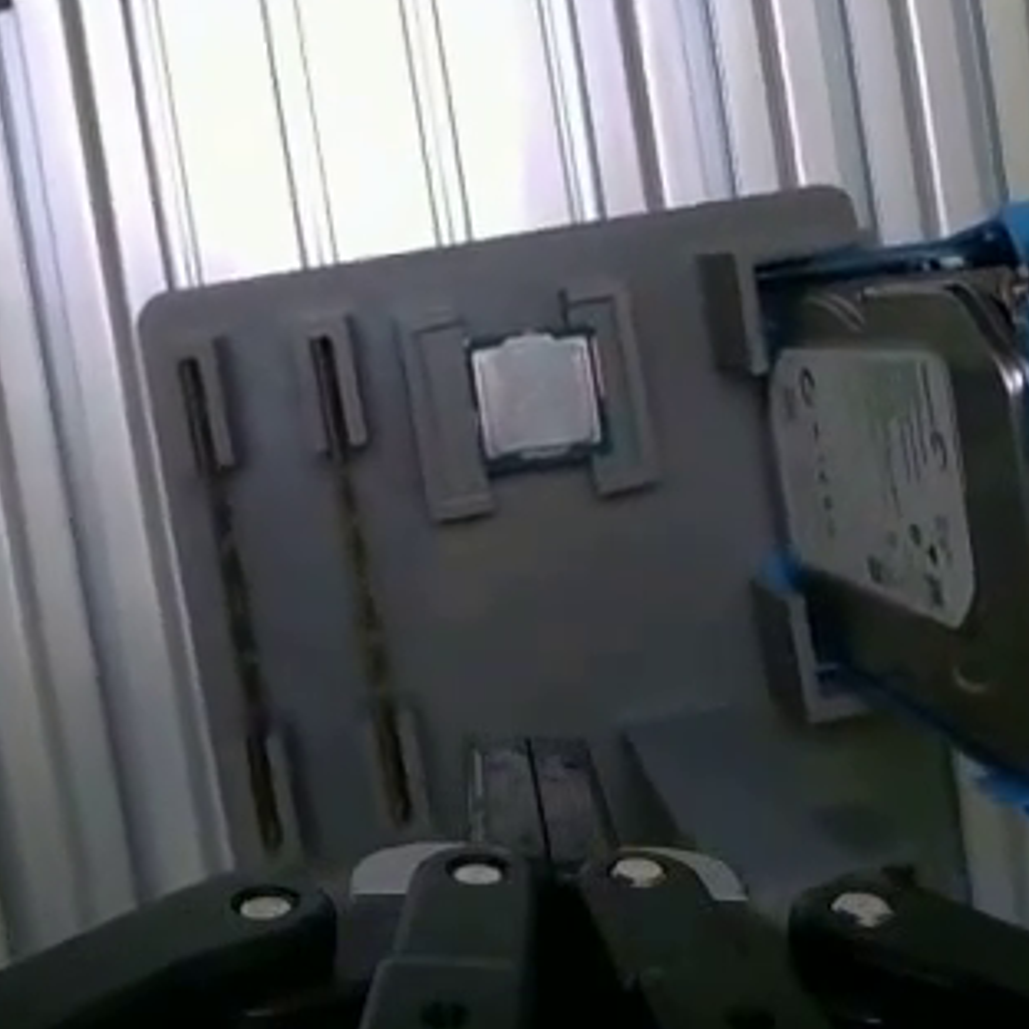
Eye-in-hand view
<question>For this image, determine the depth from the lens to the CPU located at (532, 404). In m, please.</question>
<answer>~0.357 m.</answer>
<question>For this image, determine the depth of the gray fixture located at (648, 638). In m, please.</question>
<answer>~0.371 m.</answer>
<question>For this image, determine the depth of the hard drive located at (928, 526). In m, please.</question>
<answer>~0.270 m.</answer>
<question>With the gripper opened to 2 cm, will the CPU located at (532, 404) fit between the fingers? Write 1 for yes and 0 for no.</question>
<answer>0</answer>
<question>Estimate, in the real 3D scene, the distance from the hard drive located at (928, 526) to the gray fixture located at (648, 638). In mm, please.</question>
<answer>~118 mm.</answer>
